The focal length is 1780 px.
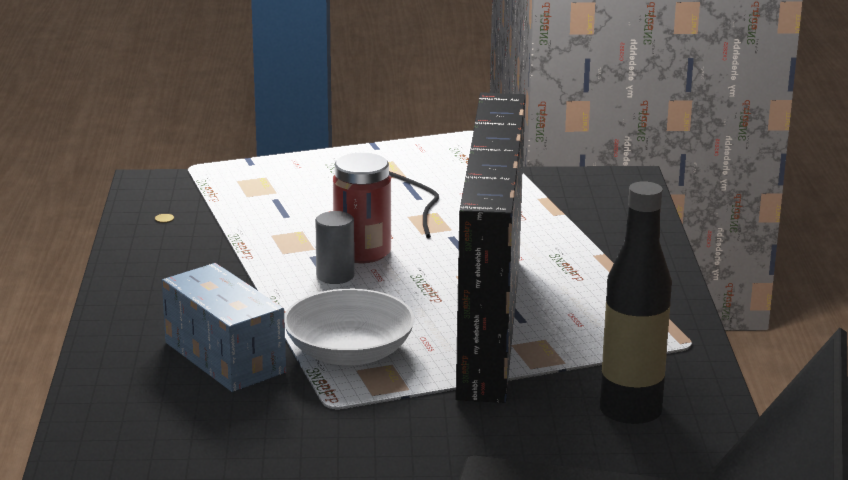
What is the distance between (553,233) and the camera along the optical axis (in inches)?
81.16

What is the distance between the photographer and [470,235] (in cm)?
164.0

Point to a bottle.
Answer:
(637, 315)

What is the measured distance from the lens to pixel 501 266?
64.98 inches

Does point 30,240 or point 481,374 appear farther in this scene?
point 30,240

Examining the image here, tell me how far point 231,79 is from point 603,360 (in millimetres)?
2817

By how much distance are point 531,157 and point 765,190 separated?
417mm

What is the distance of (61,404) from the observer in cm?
170.9

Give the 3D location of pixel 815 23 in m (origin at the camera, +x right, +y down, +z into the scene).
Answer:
(1.060, -0.586, 4.812)

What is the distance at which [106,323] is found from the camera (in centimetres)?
185.9

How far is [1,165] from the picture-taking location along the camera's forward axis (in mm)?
3882

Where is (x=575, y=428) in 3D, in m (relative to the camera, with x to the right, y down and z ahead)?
(0.143, 0.178, 1.678)

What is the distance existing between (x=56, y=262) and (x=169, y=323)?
171.2 cm

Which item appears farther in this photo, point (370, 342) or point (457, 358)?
point (370, 342)

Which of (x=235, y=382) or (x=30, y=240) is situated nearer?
(x=235, y=382)

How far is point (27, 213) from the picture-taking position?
3.66 m

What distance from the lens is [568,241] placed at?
2.04m

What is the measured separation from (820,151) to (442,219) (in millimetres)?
2097

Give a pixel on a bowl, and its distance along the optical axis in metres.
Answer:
(349, 325), 1.839 metres
